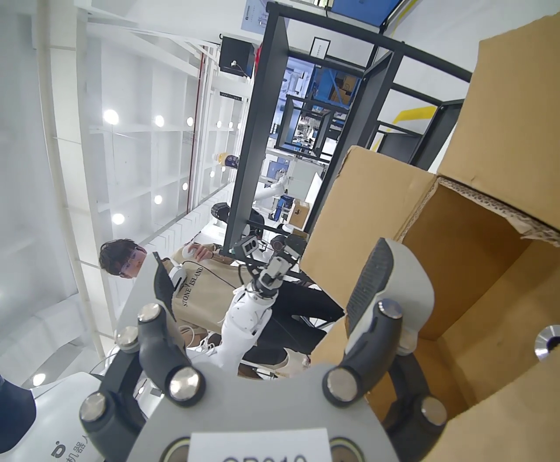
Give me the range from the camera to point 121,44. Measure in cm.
Approximately 267.7 centimetres.

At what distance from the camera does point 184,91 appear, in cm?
I'd estimate 416.5 centimetres.

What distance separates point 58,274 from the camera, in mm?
Around 2902 millimetres.

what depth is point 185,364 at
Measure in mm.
Close to 65 millimetres.

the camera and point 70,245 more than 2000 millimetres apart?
yes

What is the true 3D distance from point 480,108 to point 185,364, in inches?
Approximately 10.4 inches.

